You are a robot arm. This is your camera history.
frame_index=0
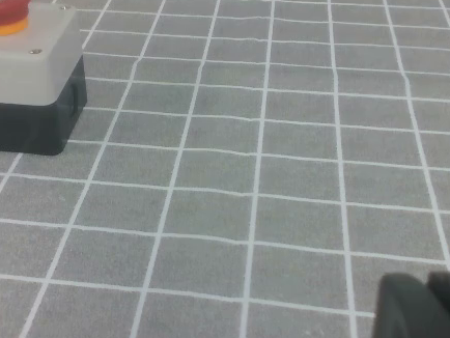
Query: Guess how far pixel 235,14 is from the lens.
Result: 54.0 cm
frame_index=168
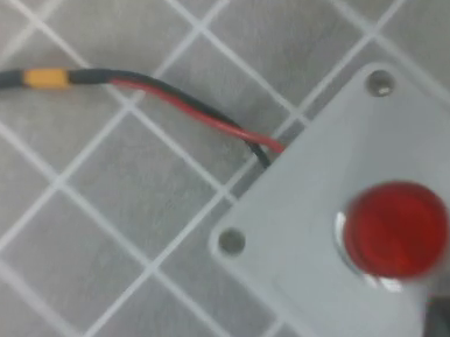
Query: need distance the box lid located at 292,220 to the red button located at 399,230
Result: 3.1 cm
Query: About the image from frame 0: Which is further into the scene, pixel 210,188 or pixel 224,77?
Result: pixel 224,77
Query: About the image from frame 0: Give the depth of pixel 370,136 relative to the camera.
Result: 39.7 cm
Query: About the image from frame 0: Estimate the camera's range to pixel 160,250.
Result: 31.3 cm
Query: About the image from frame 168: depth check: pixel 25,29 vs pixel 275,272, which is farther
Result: pixel 25,29
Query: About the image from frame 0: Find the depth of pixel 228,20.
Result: 53.1 cm
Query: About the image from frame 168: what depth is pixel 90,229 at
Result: 27.5 cm
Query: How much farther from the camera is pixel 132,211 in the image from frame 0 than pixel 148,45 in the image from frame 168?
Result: 5.5 cm
